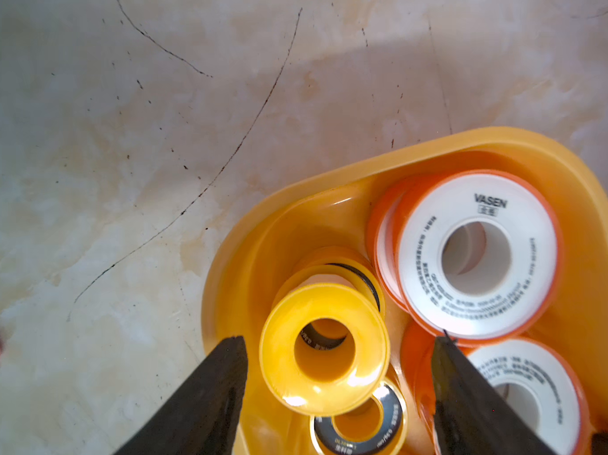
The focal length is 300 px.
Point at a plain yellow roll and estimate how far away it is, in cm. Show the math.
Location: (278, 349)
Edge pixels: (259, 349), (389, 349)
Size in the image = 389 − 259 = 130 px
Actual size ≈ 5.6 cm
Depth = focal length × actual size ÷ size in the image = 300 × 5.6 ÷ 130 = 12.9 cm
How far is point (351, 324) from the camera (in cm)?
13.0
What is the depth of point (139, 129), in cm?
16.3
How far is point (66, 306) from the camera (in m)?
0.167
